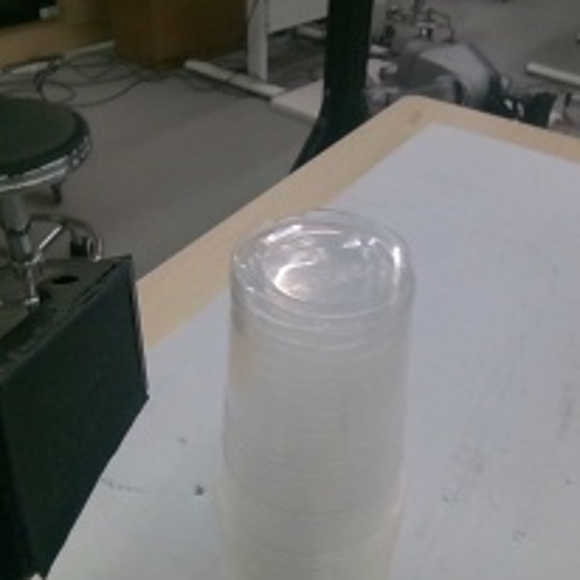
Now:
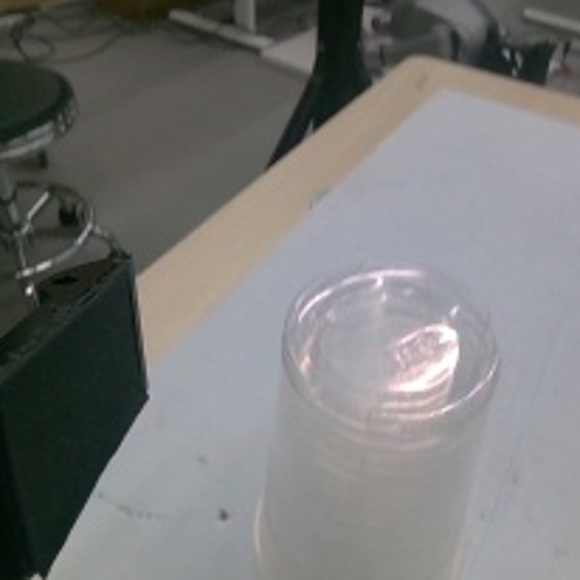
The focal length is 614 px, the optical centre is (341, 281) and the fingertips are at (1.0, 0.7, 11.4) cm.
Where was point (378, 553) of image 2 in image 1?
[315, 466]
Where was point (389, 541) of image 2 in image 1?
[324, 453]
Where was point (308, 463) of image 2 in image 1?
[251, 374]
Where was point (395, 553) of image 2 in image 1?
[330, 467]
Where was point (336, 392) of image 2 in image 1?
[271, 303]
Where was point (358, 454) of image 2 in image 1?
[294, 358]
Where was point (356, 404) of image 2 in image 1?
[286, 311]
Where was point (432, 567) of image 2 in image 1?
[368, 491]
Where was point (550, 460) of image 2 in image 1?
[515, 451]
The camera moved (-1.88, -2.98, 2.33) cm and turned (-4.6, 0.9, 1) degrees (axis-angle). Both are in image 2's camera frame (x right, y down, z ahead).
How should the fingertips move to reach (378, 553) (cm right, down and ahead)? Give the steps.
Same point in image 1: (315, 466)
Lens distortion: small
Without the rotation = (315, 466) rotated by (4.6, -0.9, -1) degrees = (309, 414)
Shift in y = 414 - 553 = -139 px
Pixels from centre = 414 - 281 = 133 px
Depth = (focal length × move down - pixels from centre × move ahead) / shift = (614 × (-2.98) - 133 × 2.33) / (-139) = (-1829.72 - 309.89) / (-139) = -2139.61 / (-139) = 15.4 cm
Right of the camera = (x - centre x) × depth / focal length = (378 - 341) × 15.4 / 614 = 0.9 cm
Down from the camera = (y - centre y) × depth / focal length = (553 - 281) × 15.4 / 614 = 6.8 cm
From the fingertips = (right, down, depth) - fingertips = (0.9, 6.8, 15.4) - (1.0, 0.7, 11.4) = (-0.1, 6.1, 4.0) cm
If I closed now, would that point be between the fingertips? no
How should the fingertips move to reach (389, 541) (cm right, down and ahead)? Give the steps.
Same point in image 1: (324, 453)
Lens distortion: small
Without the rotation = (324, 453) rotated by (4.6, -0.9, -1) degrees = (317, 401)
Shift in y = 401 - 541 = -140 px
Pixels from centre = 401 - 281 = 120 px
Depth = (focal length × move down - pixels from centre × move ahead) / shift = (614 × (-2.98) - 120 × 2.33) / (-140) = (-1829.72 - 279.6) / (-140) = -2109.32 / (-140) = 15.1 cm
Right of the camera = (x - centre x) × depth / focal length = (389 - 341) × 15.1 / 614 = 1.2 cm
Down from the camera = (y - centre y) × depth / focal length = (541 - 281) × 15.1 / 614 = 6.4 cm
From the fingertips = (right, down, depth) - fingertips = (1.2, 6.4, 15.1) - (1.0, 0.7, 11.4) = (0.2, 5.7, 3.7) cm
If I closed now, would that point be between the fingertips? no
